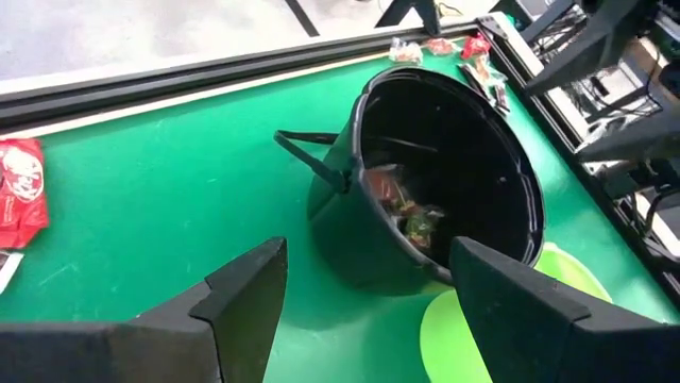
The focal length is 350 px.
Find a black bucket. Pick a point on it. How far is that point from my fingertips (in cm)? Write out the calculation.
Where the fingertips would meet: pixel (374, 255), depth ~ 11.0 cm
Black bucket: pixel (423, 121), depth ~ 33.0 cm
Forward = object depth - fingertip depth = 33.0 - 11.0 = 22.0 cm
Right of the fingertips ~ 6.8 cm
Down from the fingertips ~ -8.9 cm
Total distance = sqrt(forward**2 + right**2 + down**2) = sqrt(22.0**2 + 6.8**2 + (-8.9)**2) = 24.7 cm
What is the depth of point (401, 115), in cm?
32.1
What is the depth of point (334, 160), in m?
0.240
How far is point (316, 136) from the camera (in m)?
0.363
